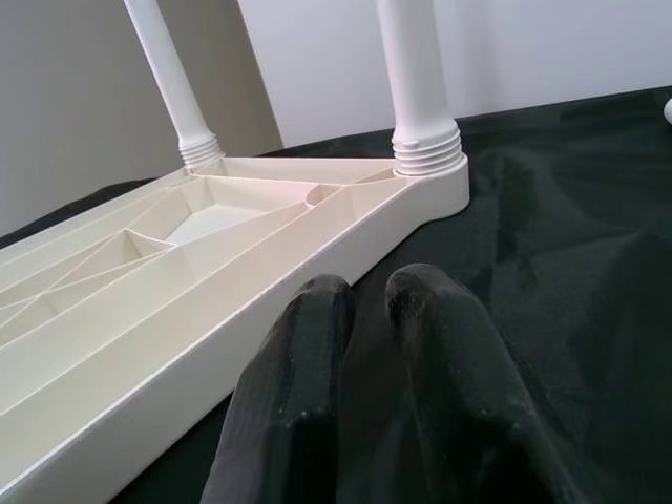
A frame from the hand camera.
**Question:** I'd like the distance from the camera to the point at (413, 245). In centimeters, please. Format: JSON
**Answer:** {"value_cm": 26.0}

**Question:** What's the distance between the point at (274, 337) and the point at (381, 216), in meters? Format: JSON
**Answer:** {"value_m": 0.185}

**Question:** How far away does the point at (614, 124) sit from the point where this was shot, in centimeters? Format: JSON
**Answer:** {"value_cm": 35.1}

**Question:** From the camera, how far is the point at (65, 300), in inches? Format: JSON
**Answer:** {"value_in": 10.2}

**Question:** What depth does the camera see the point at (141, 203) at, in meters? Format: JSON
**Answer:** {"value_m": 0.412}

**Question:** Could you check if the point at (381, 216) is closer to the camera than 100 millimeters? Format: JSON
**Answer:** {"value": false}

